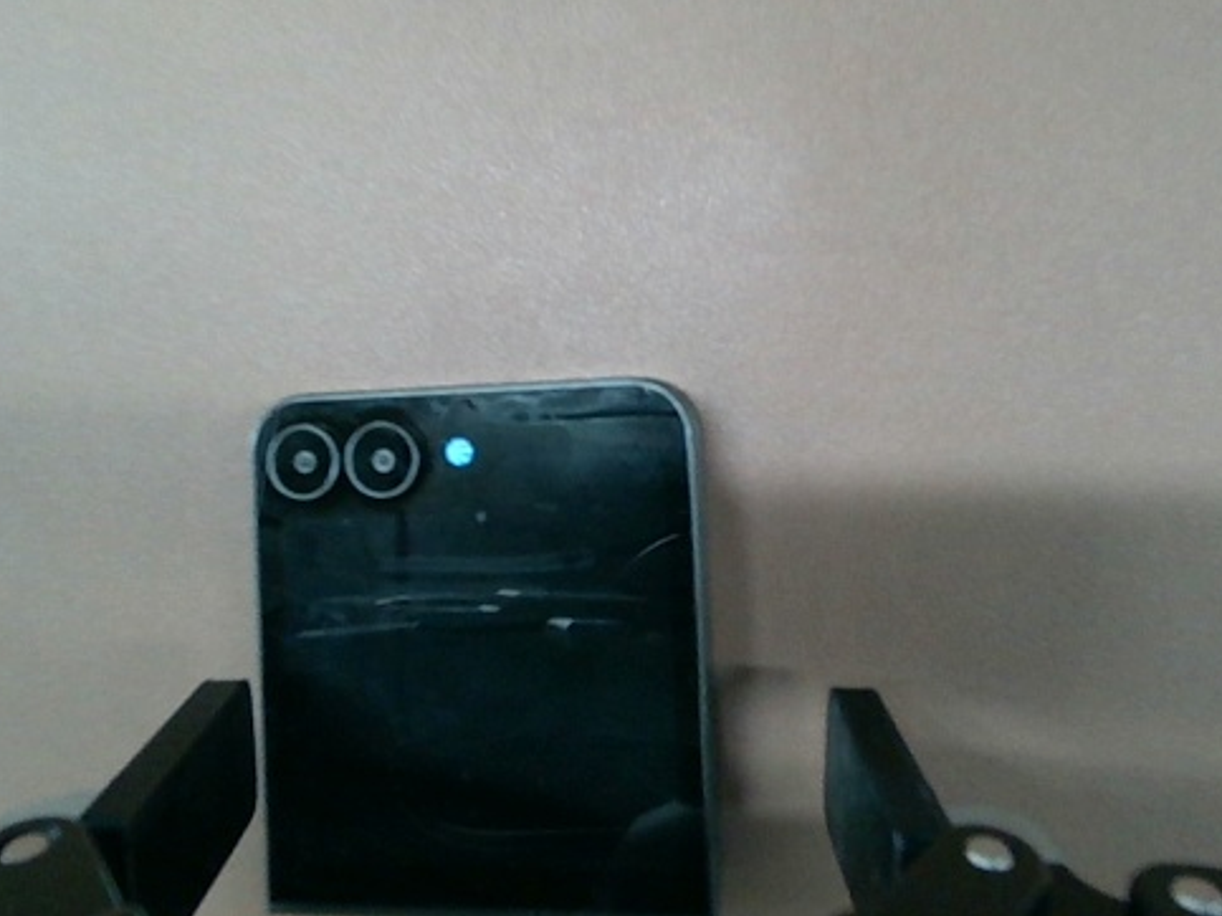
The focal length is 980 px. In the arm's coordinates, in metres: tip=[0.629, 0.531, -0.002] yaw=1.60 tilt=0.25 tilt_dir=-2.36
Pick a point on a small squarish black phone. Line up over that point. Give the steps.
Small squarish black phone: at (481, 654)
Where the gripper would land: (549, 712)
Offset right in the image: about -0.007 m
Offset up in the image: about 0.012 m
Image right, in the arm's axes = (cos(yaw), sin(yaw)) = (cos(1.60), sin(1.60)) = (-0.029, 1.000)
Image up, in the arm's axes = (-sin(yaw), cos(yaw)) = (-1.000, -0.029)
Move = offset right * image right + offset up * image up = -0.007 * (-0.029, 1.000) + 0.012 * (-1.000, -0.029) = (-0.012, -0.007) m
Target = tip + move = (0.629, 0.531) + (-0.012, -0.007) = (0.617, 0.524) m
Distance to move = sqrt((-0.012)^2 + (-0.007)^2) = 0.014 m
Lined up before the move (within 0.02 m)? 0.014 < 0.02, so yes
